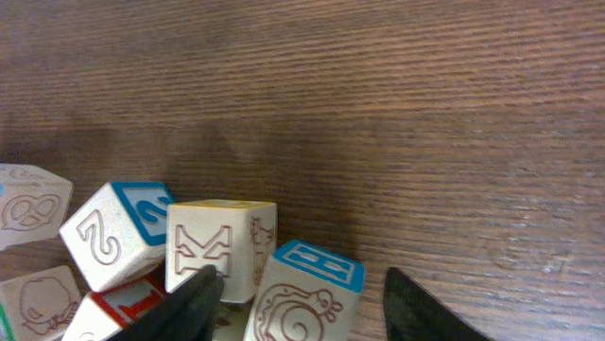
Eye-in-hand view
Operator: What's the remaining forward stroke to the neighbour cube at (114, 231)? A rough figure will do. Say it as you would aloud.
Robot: Two centimetres
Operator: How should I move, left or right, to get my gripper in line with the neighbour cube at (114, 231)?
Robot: Left
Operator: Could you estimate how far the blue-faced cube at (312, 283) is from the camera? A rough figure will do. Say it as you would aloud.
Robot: Nine centimetres
